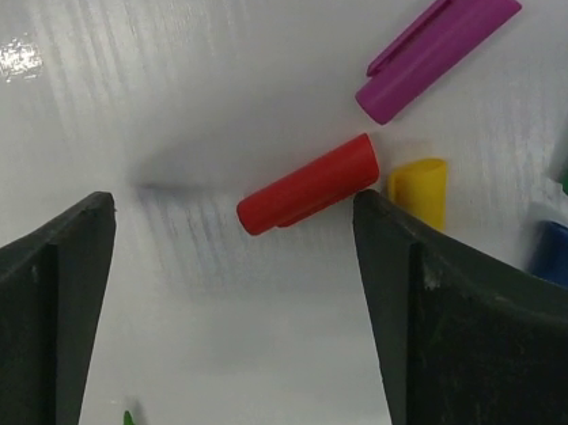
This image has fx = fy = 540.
To the gripper's fingertips, which is closer: the red cap seen at (347,170) or the purple cap seen at (470,10)?
Answer:
red cap
What displacement of the blue cap seen at (564,251), in camera-frame left/right, up/down and forward/back, would make it coincide with the purple cap seen at (470,10)? Measure in centimeters. A rough figure will do. Positive means right and up and forward.
Answer:
-3, +6, -2
